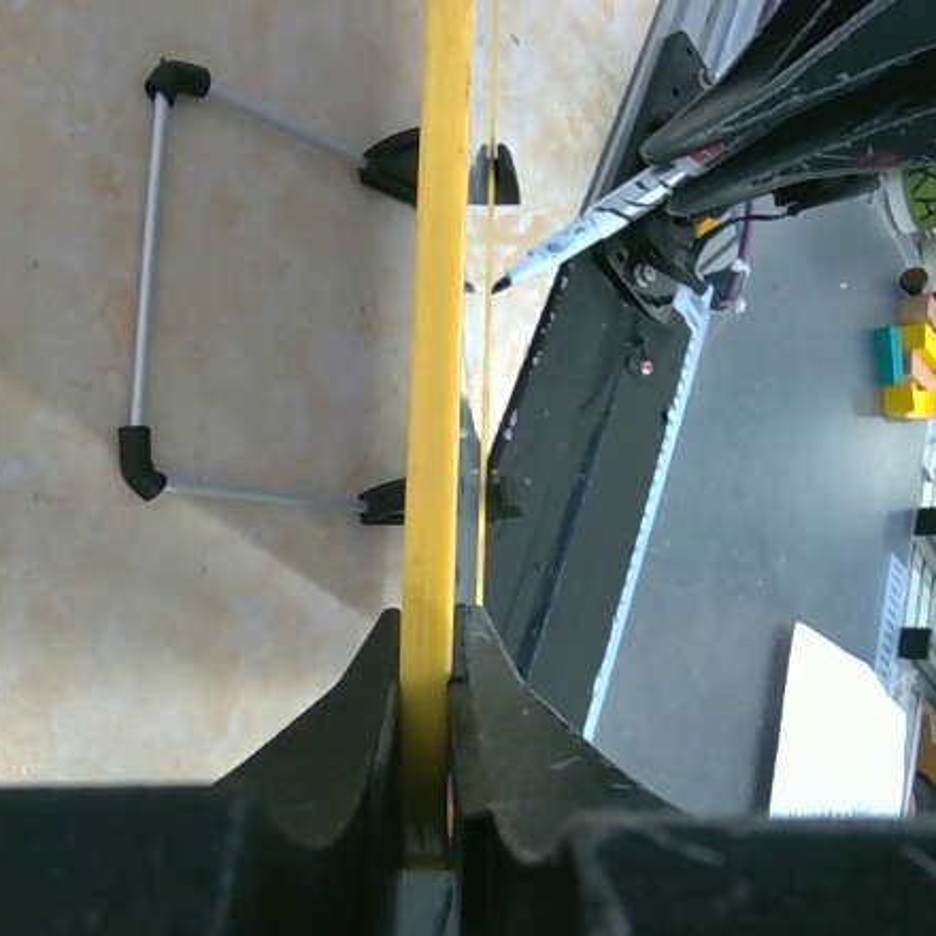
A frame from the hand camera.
relative to the camera, is the yellow strip at (437, 360) farther or closer than the marker at (643, 192)? closer
If the goal is alignment with the marker at (643, 192), is the correct sideways move for the gripper right or left? right
Which way, left or right, should the yellow strip at (437, 360) be dragged across the image to reach the marker at (643, 192)? right
To land on the yellow strip at (437, 360), should the marker at (643, 192) move up or down on screen? down
